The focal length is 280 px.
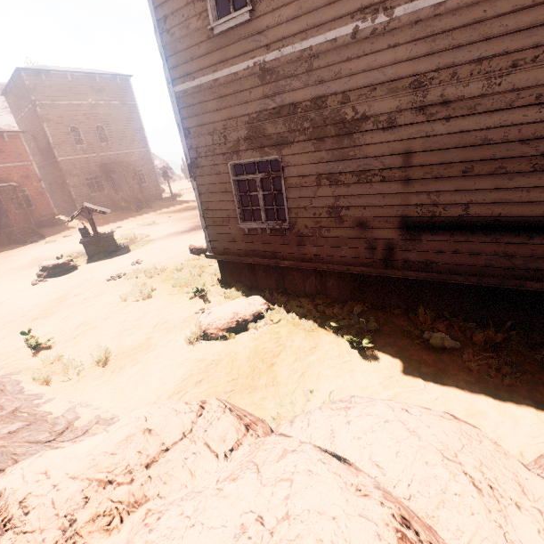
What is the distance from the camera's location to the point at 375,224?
5.45m

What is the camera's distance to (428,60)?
4.12 metres

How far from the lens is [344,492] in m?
1.70

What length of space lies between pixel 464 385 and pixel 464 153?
3461mm

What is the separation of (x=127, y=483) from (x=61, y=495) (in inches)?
17.0

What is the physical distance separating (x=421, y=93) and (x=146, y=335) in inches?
275

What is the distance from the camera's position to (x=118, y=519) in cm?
200

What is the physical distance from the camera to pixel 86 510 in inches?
77.7

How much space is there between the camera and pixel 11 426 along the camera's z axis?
3766mm

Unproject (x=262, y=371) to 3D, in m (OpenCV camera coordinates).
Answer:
(-0.17, 1.74, 4.97)

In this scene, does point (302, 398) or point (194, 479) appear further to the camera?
point (302, 398)

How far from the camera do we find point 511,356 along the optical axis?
4.46 metres

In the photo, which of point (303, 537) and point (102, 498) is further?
point (102, 498)

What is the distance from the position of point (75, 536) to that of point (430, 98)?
617 centimetres

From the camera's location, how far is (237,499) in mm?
1772

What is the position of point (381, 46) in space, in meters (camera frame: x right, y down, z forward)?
(1.66, -3.40, 4.32)

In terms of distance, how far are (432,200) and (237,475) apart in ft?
15.9

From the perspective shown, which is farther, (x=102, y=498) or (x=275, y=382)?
(x=275, y=382)

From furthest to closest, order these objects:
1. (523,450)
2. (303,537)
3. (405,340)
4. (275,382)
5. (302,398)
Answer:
(405,340)
(275,382)
(302,398)
(523,450)
(303,537)

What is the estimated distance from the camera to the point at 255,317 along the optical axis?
6290mm

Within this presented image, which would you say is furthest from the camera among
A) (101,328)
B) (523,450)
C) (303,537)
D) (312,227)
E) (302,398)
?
(101,328)

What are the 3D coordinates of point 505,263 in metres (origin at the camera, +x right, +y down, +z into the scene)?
(3.81, -0.13, 4.64)

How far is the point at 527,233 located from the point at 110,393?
23.9ft
